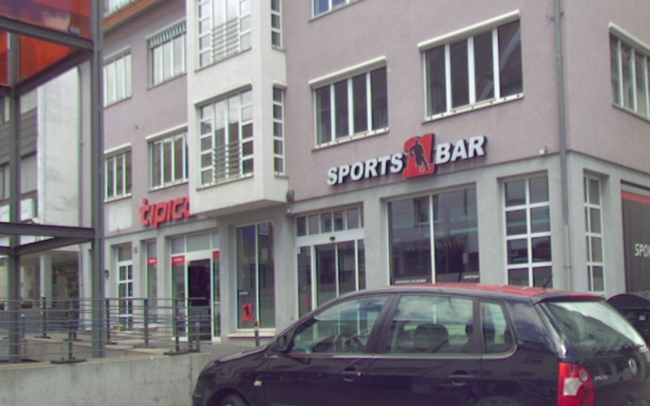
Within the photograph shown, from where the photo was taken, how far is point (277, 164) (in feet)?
60.1

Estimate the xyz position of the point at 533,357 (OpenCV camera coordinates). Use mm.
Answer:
(1235, 885, 4272)

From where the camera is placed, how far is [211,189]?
19.0 metres

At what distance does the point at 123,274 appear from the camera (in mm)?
24695

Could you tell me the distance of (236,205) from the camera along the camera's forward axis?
18208 mm

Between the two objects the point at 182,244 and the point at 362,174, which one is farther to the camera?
the point at 182,244

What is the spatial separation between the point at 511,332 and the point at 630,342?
0.73 m

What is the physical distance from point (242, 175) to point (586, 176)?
11500 mm

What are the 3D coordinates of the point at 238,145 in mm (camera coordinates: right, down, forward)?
(-2506, -1636, 22506)

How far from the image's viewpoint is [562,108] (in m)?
12.8

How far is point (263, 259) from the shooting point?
2047 centimetres

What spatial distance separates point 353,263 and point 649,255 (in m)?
7.70

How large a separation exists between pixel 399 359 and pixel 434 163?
10.2m

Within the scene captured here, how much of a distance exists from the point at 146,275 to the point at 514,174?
13.1m

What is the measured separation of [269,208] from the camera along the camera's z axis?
18538 millimetres

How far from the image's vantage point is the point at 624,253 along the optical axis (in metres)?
13.9

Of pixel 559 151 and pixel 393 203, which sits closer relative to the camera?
pixel 559 151

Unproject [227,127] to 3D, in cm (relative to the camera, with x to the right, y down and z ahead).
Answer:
(-238, -180, 1902)

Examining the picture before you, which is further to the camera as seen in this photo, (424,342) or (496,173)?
(496,173)

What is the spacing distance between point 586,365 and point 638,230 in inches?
458

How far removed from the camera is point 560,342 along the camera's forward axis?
169 inches

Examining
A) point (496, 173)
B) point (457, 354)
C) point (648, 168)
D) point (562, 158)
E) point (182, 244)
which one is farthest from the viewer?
point (182, 244)

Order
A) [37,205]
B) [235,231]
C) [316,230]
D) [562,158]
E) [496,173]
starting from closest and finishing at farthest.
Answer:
[562,158] < [496,173] < [316,230] < [235,231] < [37,205]
